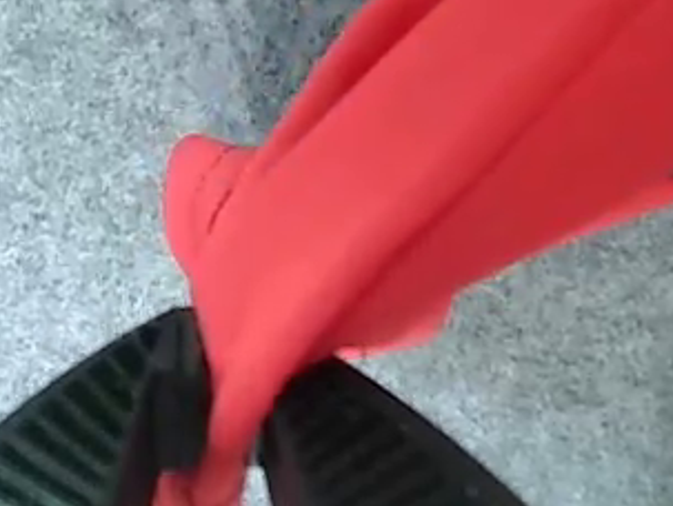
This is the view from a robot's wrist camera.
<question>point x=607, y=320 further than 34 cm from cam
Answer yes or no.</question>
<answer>no</answer>
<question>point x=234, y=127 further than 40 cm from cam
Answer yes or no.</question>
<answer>no</answer>
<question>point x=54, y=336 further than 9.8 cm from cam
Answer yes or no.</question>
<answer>yes</answer>
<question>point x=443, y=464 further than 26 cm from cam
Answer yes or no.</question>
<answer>no</answer>
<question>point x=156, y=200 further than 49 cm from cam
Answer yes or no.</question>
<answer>no</answer>
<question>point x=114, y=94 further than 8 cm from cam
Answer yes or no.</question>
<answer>yes</answer>
